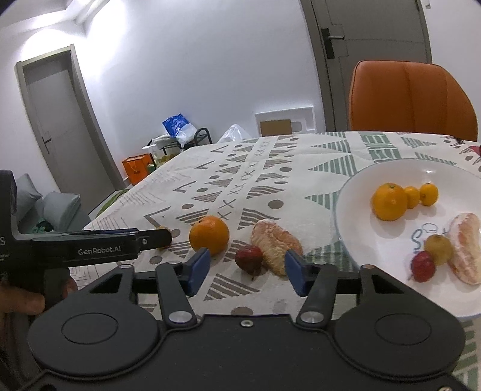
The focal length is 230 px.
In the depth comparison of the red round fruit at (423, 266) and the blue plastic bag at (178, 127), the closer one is the red round fruit.
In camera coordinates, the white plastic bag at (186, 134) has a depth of 71.3 in.
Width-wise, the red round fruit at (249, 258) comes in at 1.0 in.
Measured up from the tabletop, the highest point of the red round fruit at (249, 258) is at 0.8 in.
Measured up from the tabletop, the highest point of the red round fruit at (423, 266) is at 1.0 in.
